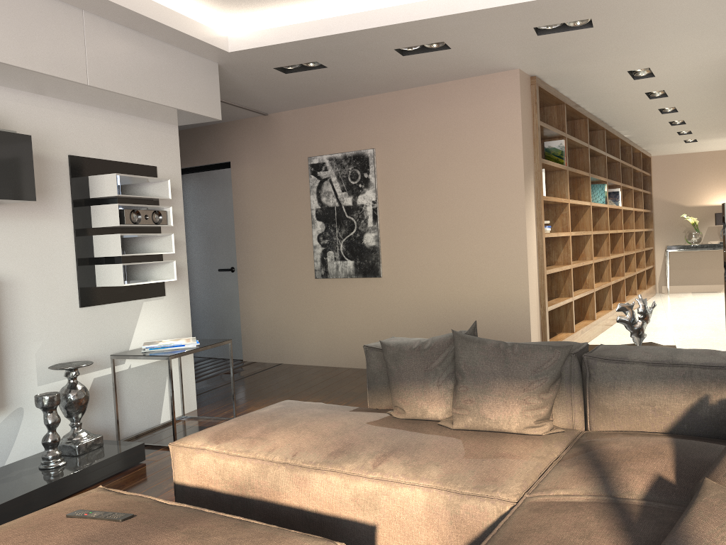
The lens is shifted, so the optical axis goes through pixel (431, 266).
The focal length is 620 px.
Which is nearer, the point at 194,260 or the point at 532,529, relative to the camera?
the point at 532,529

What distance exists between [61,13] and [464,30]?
2.27m

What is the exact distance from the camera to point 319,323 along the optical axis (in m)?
6.07

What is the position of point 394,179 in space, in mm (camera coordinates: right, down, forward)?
(-330, -778, 5573)

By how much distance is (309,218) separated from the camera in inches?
238

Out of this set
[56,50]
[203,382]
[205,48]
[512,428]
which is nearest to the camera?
[512,428]

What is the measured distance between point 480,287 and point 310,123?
91.2 inches

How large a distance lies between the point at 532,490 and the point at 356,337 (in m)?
4.07

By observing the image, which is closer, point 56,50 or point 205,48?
point 56,50

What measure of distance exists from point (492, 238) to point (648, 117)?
3.43 metres

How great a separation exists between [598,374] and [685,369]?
12.7 inches

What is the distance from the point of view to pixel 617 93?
6.04 m

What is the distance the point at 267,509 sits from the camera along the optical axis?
2322 mm

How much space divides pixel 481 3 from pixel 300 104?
2.68 metres

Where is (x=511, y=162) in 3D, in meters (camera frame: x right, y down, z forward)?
(0.65, -0.84, 5.05)

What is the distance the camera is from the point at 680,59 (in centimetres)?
496

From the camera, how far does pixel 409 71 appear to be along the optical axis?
193 inches

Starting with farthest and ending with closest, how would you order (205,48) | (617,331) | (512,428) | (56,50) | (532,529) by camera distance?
(617,331), (205,48), (56,50), (512,428), (532,529)

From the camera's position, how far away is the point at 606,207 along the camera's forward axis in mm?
7709

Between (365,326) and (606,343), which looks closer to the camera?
(365,326)

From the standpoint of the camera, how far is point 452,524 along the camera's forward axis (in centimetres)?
196

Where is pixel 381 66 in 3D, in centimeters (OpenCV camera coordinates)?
(-38, -151, 472)

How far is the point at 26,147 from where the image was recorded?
302 cm
